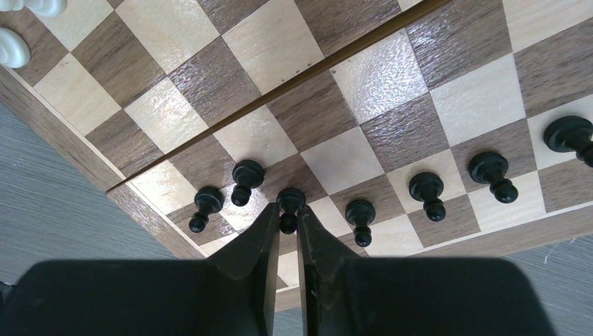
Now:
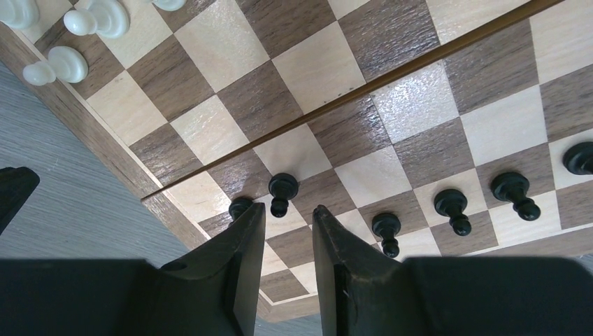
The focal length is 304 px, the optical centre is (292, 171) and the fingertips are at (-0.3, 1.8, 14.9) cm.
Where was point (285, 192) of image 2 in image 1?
[249, 180]
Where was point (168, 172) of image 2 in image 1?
[130, 162]
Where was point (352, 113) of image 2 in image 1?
[313, 91]
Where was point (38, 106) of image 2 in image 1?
out of view
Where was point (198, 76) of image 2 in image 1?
[147, 57]
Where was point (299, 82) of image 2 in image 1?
[253, 59]
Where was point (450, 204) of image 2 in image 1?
[425, 188]
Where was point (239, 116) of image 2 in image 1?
[195, 99]
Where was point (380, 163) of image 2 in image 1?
[349, 146]
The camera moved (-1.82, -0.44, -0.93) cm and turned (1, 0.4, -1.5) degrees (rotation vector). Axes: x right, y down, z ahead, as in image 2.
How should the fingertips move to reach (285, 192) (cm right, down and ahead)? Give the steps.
In image 1: (249, 180)
Lens distortion: small
Corrected for the turn = (249, 180) rotated by (-1, -0.4, 1.5) degrees = (247, 184)
Shift in x = 247 − 285 = -38 px
Pixels from centre = 247 − 292 = -45 px
Depth = (focal length × move right − pixels from centre × move ahead) / shift = (304 × (-1.82) − (-45) × (-0.93)) / (-38) = (-553.28 − 41.85) / (-38) = -595.13 / (-38) = 15.7 cm
Right of the camera = (x − centre x) × depth / focal length = (285 − 292) × 15.7 / 304 = -0.4 cm
Down from the camera = (y − centre y) × depth / focal length = (192 − 171) × 15.7 / 304 = 1.1 cm
From the fingertips = (right, down, depth) − fingertips = (-0.4, 1.1, 15.7) − (-0.3, 1.8, 14.9) = (-0.1, -0.7, 0.8) cm
Is that point where the fingertips would close? maybe
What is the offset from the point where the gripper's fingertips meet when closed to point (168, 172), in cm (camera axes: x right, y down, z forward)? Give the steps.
In image 1: (130, 162)
Lens distortion: small
Corrected for the turn = (130, 162) rotated by (-1, -0.4, 1.5) degrees = (128, 163)
Shift in x = 128 − 168 = -40 px
Pixels from centre = 128 − 292 = -164 px
Depth = (focal length × move right − pixels from centre × move ahead) / shift = (304 × (-1.82) − (-164) × (-0.93)) / (-40) = (-553.28 − 152.52) / (-40) = -705.8 / (-40) = 17.6 cm
Right of the camera = (x − centre x) × depth / focal length = (168 − 292) × 17.6 / 304 = -7.2 cm
Down from the camera = (y − centre y) × depth / focal length = (172 − 171) × 17.6 / 304 = 0.1 cm
From the fingertips = (right, down, depth) − fingertips = (-7.2, 0.1, 17.6) − (-0.3, 1.8, 14.9) = (-6.9, -1.7, 2.7) cm
Is that point where the fingertips would close? no
